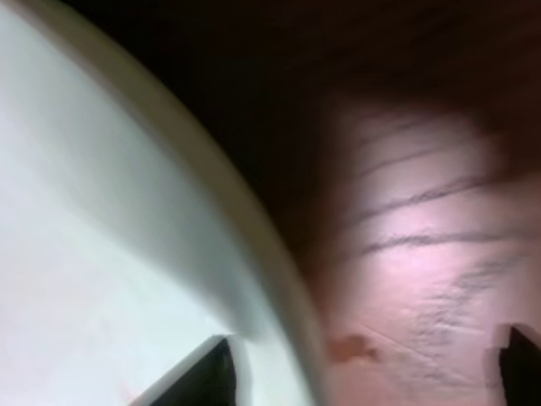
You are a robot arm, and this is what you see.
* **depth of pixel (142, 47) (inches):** 4.6
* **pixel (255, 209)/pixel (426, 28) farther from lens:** pixel (255, 209)
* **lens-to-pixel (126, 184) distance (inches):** 4.8
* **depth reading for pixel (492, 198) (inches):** 4.4
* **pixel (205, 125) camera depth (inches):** 4.8
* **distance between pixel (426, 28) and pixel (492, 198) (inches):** 1.6
